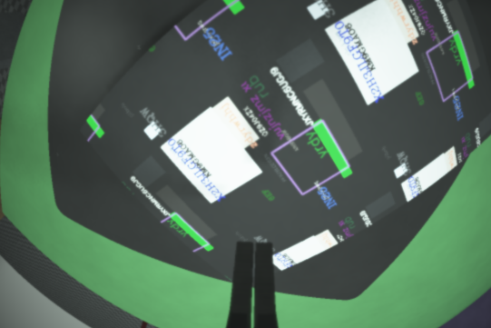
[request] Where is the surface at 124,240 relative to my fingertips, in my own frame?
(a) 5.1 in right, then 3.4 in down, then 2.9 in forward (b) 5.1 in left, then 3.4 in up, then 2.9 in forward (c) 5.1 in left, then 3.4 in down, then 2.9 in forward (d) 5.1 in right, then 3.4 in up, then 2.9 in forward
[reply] c
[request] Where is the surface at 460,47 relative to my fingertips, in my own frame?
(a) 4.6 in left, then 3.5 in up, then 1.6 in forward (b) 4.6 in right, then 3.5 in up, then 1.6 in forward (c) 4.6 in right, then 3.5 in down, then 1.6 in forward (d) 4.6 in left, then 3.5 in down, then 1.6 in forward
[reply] b
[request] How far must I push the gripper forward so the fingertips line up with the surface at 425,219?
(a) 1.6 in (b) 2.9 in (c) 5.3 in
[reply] b
